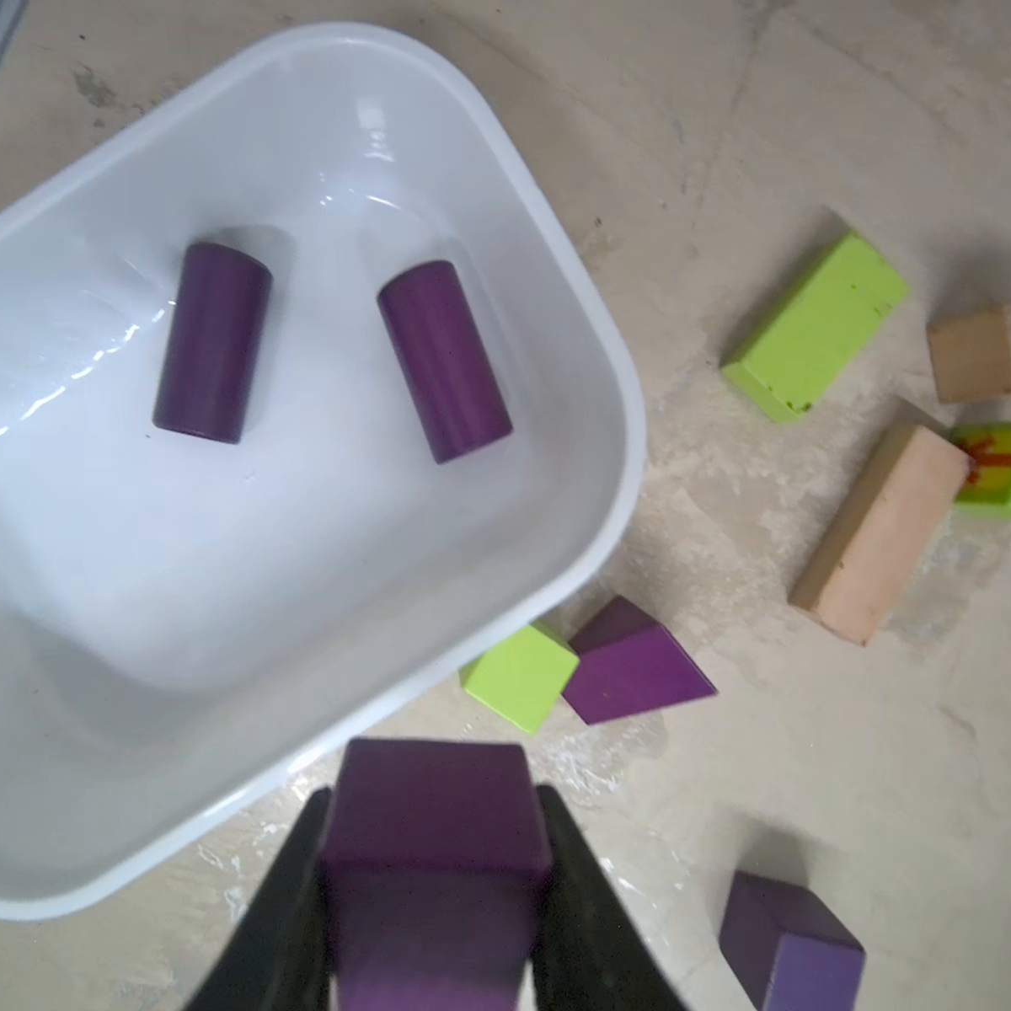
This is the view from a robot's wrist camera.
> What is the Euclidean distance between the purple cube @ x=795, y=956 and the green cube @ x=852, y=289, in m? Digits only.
0.216
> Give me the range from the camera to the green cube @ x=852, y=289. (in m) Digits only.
0.200
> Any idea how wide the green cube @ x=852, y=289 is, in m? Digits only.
0.031
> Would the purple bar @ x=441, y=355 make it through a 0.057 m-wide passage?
yes
